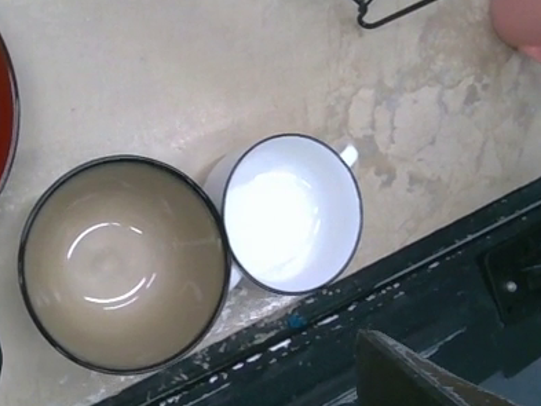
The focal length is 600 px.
Which object has the greater depth, the point seen at x=124, y=263 or point x=244, y=10?
point x=244, y=10
i need the depth for point x=519, y=310
I need it in inches.
21.6 in
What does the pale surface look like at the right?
It is patchy and worn, with flaking, uneven areas.
Which is closest to the camera between point x=138, y=317 and point x=354, y=18?
point x=138, y=317
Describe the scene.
A beige bowl and a white mug, both with dark rims, sit side by side on a worn, pale surface. Part of a red round item shows at the left edge, with a bit of black wire and something pink at the top. A dark, scuffed edge with chipped paint runs across the lower right.
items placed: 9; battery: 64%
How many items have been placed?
9 items
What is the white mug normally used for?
Holding drinks
